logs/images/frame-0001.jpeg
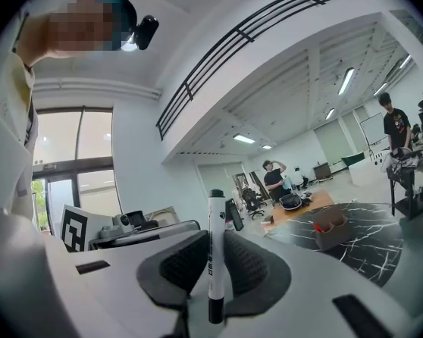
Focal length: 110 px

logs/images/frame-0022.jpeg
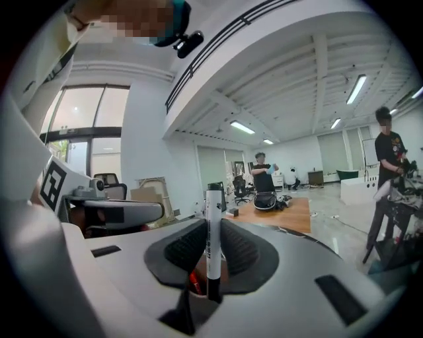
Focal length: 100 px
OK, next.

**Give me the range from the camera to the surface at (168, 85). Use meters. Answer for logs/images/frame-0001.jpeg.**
Estimated at 2.79 metres.

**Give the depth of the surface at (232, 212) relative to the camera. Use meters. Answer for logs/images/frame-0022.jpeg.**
The camera is 1.22 metres from the surface at (232, 212).

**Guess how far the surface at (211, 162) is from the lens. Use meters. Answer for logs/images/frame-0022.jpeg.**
The surface at (211, 162) sits about 3.88 metres away.

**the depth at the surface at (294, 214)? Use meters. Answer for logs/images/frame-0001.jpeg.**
1.29 metres or so.

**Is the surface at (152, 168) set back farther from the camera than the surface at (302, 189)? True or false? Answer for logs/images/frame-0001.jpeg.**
false

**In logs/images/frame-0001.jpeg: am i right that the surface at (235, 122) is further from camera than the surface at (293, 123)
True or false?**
false

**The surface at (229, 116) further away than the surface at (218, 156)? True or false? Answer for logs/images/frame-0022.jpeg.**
false

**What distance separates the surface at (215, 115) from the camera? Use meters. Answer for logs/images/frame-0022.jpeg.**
2.42 metres.

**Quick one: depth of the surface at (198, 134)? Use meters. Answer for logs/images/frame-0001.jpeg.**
Around 2.65 metres.

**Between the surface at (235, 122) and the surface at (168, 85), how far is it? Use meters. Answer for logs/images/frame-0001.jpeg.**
My estimate is 2.26 metres.

